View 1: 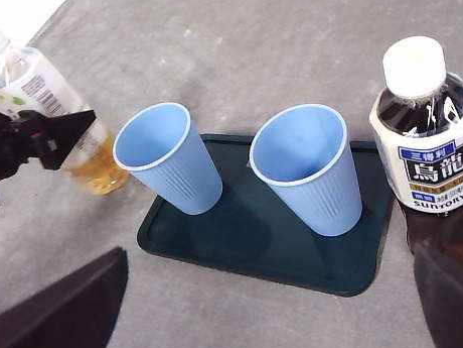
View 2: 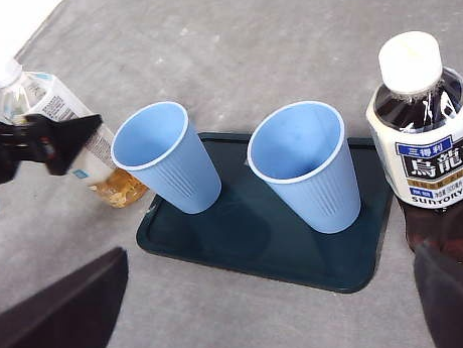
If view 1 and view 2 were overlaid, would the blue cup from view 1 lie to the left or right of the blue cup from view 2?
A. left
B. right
A.
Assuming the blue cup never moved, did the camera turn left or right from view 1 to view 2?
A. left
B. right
A.
